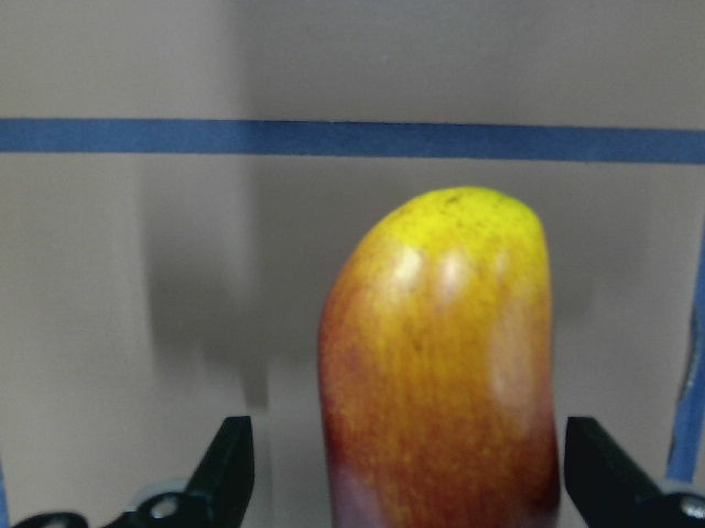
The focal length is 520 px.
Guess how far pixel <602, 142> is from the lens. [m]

approx. 0.170 m

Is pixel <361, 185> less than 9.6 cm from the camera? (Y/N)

N

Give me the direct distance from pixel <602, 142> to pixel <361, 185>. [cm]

approx. 8.1 cm

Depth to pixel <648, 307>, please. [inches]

approx. 7.3 in

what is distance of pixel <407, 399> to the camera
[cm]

approx. 12.9 cm

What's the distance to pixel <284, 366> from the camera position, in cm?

approx. 18.9 cm

